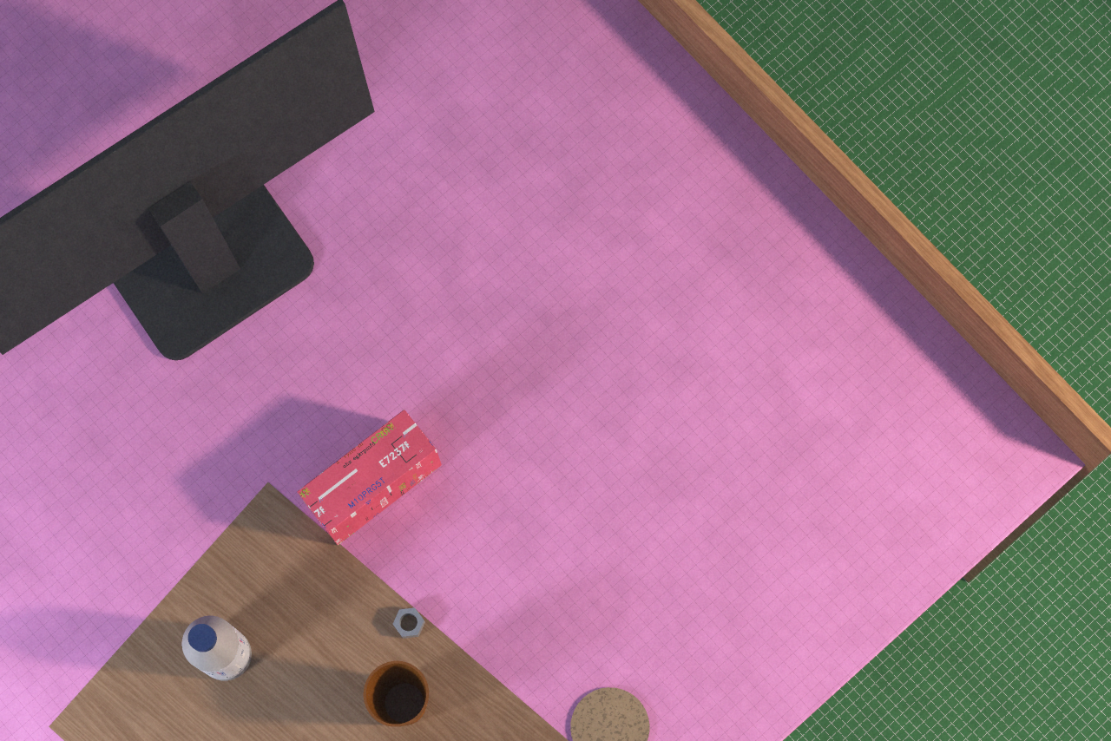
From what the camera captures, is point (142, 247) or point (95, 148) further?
point (95, 148)

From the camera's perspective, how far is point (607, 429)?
2.661m

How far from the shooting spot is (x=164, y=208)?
244.4cm

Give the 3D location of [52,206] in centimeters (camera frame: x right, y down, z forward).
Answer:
(-52.0, -17.0, 229.0)

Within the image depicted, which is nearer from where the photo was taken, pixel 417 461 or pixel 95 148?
pixel 417 461

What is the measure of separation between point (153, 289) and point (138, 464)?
21.6 cm

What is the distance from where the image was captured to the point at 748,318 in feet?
8.830

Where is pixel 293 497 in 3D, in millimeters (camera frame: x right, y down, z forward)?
(-313, 152, 2648)

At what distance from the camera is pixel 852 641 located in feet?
8.512

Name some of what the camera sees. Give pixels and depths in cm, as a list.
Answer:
- nut (404,613): 259.4 cm
- box (371,477): 255.8 cm

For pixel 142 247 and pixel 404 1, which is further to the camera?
pixel 404 1

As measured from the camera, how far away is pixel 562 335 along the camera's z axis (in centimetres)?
269.0

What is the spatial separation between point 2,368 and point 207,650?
490 millimetres

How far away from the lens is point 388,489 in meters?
2.569

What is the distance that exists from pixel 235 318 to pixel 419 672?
1.677 ft

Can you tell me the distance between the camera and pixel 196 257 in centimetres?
258.4

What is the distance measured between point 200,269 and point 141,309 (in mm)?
119

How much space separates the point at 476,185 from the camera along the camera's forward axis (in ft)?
8.985
